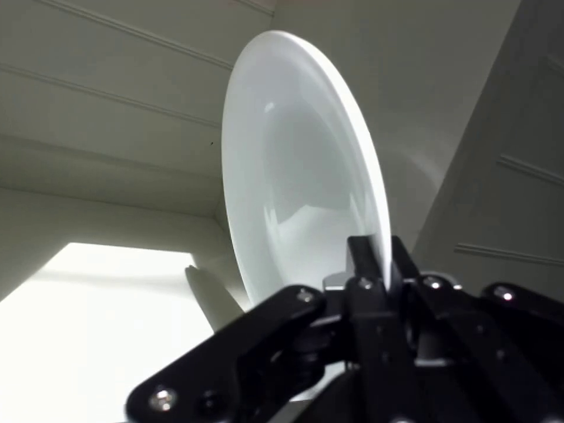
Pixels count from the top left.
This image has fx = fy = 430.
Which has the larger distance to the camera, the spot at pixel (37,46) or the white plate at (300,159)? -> spot at pixel (37,46)
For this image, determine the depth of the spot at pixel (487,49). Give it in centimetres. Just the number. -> 22.7
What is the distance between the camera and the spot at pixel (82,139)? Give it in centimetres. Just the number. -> 42.8
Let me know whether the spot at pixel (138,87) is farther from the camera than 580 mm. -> No
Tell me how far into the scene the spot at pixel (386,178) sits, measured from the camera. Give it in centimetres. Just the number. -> 28.1
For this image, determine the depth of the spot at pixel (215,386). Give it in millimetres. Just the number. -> 88
